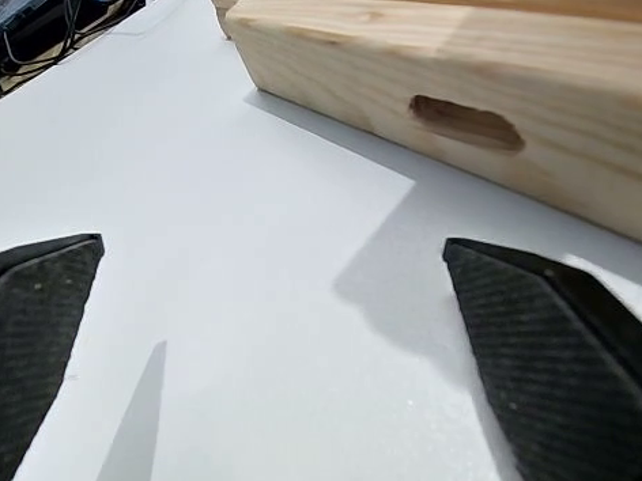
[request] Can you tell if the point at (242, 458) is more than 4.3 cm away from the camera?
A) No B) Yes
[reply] B) Yes
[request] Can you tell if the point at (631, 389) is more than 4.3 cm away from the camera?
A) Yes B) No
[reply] A) Yes
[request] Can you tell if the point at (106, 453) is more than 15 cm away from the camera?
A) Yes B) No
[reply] B) No
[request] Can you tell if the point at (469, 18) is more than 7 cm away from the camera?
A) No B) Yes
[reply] B) Yes
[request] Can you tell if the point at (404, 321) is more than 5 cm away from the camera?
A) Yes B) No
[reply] A) Yes
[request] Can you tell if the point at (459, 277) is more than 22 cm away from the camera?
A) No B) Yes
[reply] A) No
